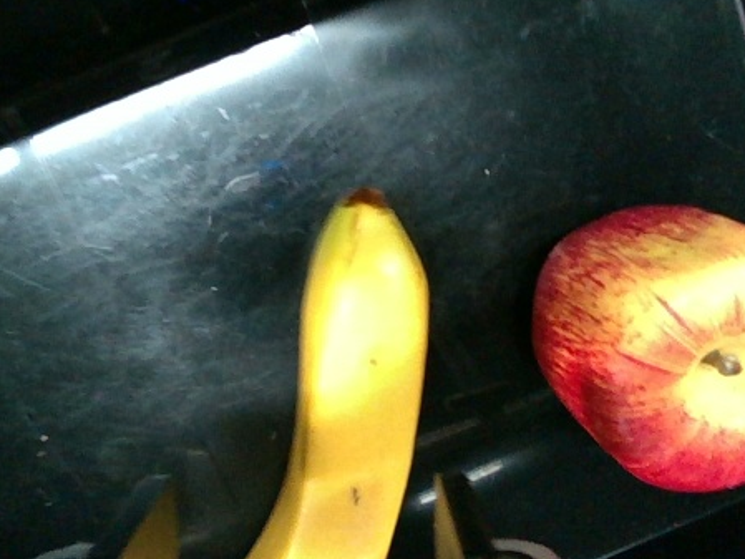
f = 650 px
Specify the displacement of the fingertips to the apple, resolved along the gripper's left-right, up-down and forward-back axes. Tell me briefly.
=> It needs 8.8 cm right, 4.7 cm up and 1.4 cm back.
